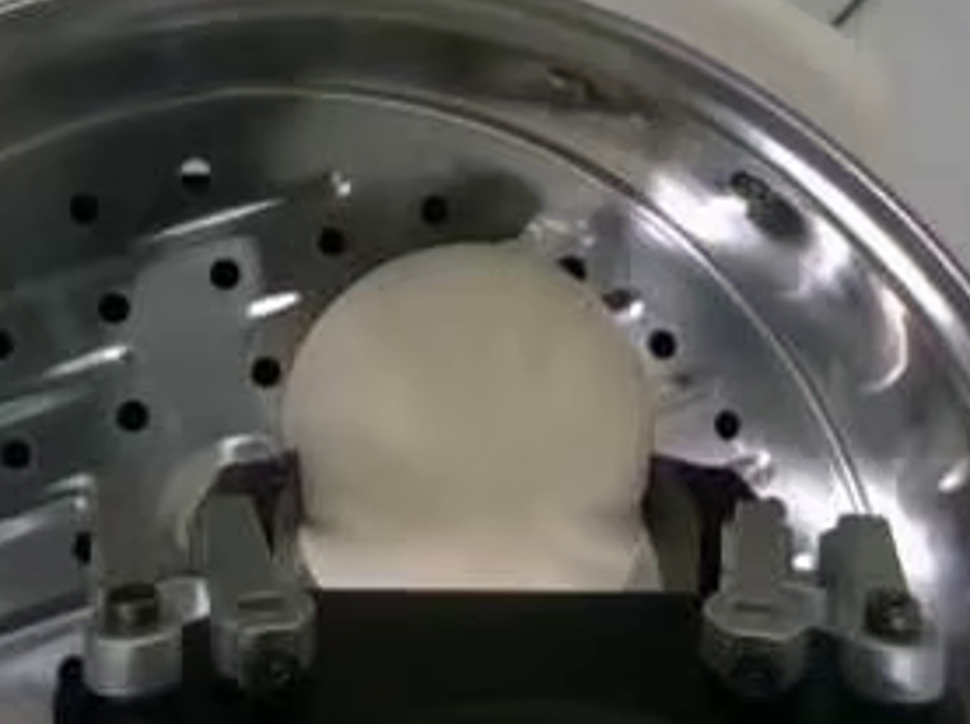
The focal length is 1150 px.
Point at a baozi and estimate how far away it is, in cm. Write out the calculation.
Pixel: (463, 414)
Opposite edges: (281, 411), (653, 418)
Span in the image = √((653 - 281)² + (418 - 411)²) = 372 px
Actual span ≈ 7.8 cm
Distance = focal length × actual span / span in the image = 1150 × 7.8 / 372 = 24.1 cm
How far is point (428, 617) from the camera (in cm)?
15.7
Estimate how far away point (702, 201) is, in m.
0.256
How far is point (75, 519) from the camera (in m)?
0.251
